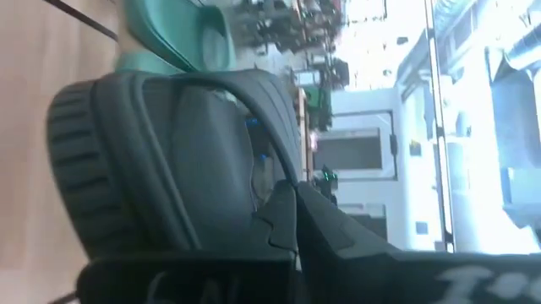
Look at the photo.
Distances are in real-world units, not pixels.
- Compute the norm of the vector from the spot at pixel column 197, row 212 to the spot at pixel column 290, row 62.
- 371 cm
- What is the depth value of the spot at pixel column 30, row 124?
- 32 cm
- Which is nearer to the camera, would you say: the spot at pixel column 276, row 21 or the spot at pixel column 197, row 212?
- the spot at pixel column 197, row 212
- What's the range from the camera to the spot at pixel column 290, row 62?
- 360 cm
- How big is the depth gap between the spot at pixel column 374, row 102 and the spot at pixel column 78, row 62?
- 313 cm
- Tell me the distance from the camera to the spot at pixel column 308, row 57.
- 357 cm
